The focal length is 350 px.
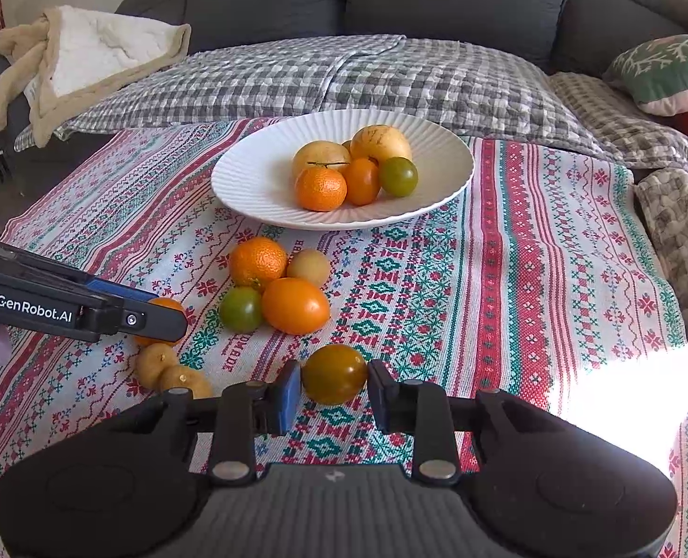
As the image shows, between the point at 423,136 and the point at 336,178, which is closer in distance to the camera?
the point at 336,178

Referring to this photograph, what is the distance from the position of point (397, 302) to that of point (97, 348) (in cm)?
19.7

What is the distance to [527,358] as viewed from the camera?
0.17 m

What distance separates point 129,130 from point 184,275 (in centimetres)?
48.5

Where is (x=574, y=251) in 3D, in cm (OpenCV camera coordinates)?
(16.6, -2.1, 21.3)

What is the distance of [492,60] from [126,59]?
114.7 cm

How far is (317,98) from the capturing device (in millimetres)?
413

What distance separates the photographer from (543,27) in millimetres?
560

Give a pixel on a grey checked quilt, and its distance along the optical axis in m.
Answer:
[336, 71], 0.422 m

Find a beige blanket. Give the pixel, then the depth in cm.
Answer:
(77, 57), 75.6 cm

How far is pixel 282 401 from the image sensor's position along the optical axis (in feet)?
0.32

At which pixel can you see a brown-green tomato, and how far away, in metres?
(335, 374), 0.134 metres

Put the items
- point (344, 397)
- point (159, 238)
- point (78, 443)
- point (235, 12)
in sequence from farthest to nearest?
point (235, 12), point (159, 238), point (344, 397), point (78, 443)

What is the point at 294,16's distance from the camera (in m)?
0.78

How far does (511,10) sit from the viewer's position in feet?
1.85

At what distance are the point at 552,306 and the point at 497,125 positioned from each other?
0.787ft

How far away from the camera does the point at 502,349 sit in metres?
0.17

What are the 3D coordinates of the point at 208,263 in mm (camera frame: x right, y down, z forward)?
(-100, -12, 246)

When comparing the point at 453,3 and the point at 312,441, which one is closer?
the point at 312,441

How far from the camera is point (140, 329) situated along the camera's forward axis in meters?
0.15
